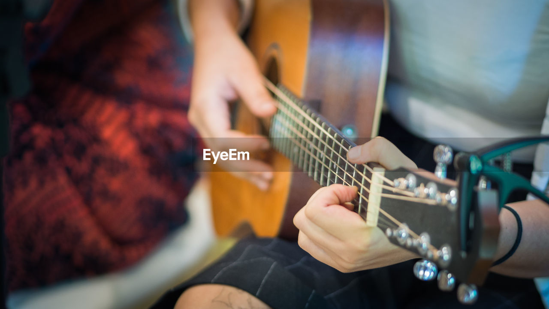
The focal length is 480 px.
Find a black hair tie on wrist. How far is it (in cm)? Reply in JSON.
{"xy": [516, 240], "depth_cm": 52.5}
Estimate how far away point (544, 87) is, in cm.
60.7
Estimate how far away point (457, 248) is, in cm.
41.9
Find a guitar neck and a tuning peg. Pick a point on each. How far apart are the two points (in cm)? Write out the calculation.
Guitar neck: pixel (316, 146), depth ~ 61.2 cm
Tuning peg: pixel (442, 159), depth ~ 42.7 cm
Gap across the image ~ 9.7 cm
Depth gap = 61.2 - 42.7 = 18.5 cm
Distance = sqrt(gap across the image**2 + depth gap**2) = sqrt(9.7**2 + 18.5**2) = 20.9 cm
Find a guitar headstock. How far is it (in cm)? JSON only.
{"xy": [441, 225], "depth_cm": 43.0}
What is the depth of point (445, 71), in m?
0.68
